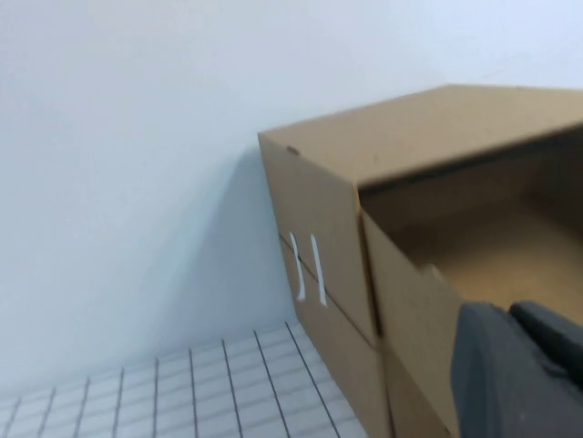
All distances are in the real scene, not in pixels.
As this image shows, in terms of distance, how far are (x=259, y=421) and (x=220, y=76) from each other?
1.270 ft

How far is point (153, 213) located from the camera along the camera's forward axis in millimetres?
676

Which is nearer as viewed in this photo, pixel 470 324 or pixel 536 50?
pixel 470 324

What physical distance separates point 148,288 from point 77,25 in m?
0.32

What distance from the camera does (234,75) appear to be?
63.7 cm

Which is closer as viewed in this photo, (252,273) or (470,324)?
(470,324)

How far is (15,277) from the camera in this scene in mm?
670

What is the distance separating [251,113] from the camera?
2.152ft

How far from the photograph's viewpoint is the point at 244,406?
63.2 cm

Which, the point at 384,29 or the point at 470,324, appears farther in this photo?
the point at 384,29

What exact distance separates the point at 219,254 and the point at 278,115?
192 mm

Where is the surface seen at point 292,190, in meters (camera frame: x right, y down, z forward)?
(0.007, -0.036, 0.542)

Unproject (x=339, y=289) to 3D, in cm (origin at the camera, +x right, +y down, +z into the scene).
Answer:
(4.6, 5.5, 47.7)

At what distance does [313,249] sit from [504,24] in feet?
1.29

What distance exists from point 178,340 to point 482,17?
1.843 feet

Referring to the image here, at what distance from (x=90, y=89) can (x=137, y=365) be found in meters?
0.36

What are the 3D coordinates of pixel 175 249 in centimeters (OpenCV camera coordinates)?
(-14.0, 2.9, 69.8)

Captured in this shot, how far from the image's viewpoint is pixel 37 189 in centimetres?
63.8

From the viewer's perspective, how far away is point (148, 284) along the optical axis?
2.320 feet

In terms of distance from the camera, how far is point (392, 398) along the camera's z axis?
0.45m

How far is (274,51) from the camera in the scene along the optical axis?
0.64m
